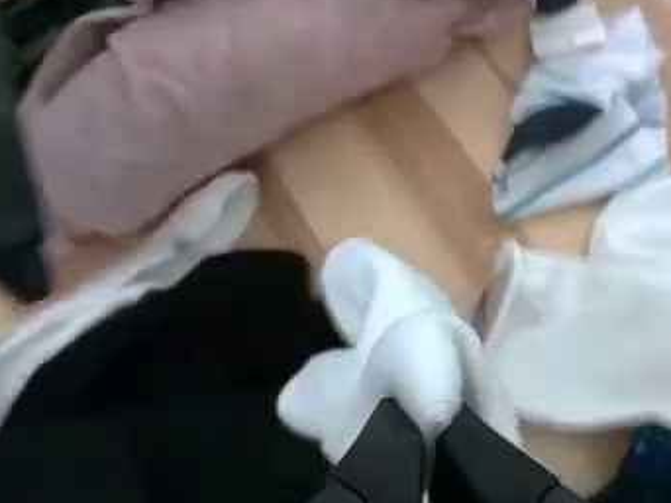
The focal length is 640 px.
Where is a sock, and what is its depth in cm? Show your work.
Position in the image: (585, 150)
Opposite edges: (512, 114), (663, 106)
Size in the image = sqrt((663 - 512)^2 + (114 - 106)^2) = 151 px
Real size ≈ 7.4 cm
Distance from the camera = focal length * real size / size in the image = 640 * 7.4 / 151 = 31.4 cm
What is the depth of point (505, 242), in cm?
30.5
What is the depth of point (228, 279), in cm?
31.5
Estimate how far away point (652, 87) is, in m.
0.306
